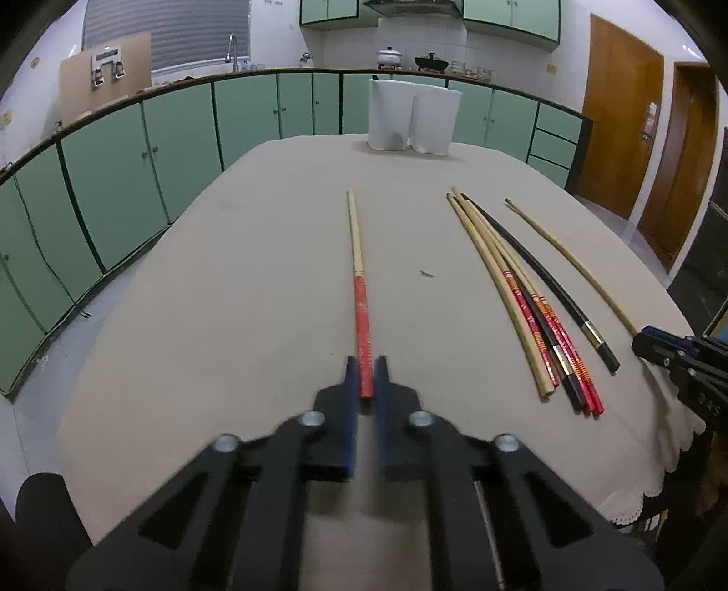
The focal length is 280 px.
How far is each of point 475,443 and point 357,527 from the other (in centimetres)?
5.4

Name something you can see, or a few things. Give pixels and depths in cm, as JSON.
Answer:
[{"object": "red-handled bamboo chopstick", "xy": [359, 291], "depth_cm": 16.1}, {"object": "beige tablecloth", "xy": [227, 318], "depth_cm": 14.7}]

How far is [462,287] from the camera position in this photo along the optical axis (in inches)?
6.86

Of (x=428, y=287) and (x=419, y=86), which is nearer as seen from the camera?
(x=428, y=287)

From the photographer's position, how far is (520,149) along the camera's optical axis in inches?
67.27

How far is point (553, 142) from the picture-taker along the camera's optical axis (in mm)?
1527

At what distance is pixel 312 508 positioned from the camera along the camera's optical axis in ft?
0.269

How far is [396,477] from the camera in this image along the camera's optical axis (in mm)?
69

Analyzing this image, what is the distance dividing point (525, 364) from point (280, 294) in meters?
0.146

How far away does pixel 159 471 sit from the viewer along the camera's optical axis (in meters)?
0.080

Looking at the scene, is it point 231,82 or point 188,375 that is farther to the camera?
point 231,82

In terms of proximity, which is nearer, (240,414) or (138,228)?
(240,414)

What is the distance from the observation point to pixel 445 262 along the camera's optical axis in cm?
19.2

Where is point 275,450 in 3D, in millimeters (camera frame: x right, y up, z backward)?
(-25, -42, -66)

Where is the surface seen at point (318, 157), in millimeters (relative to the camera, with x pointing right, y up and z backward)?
(-69, 208, -373)

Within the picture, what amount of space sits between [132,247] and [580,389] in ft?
5.033

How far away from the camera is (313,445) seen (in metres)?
0.073

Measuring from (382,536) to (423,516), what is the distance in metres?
0.017
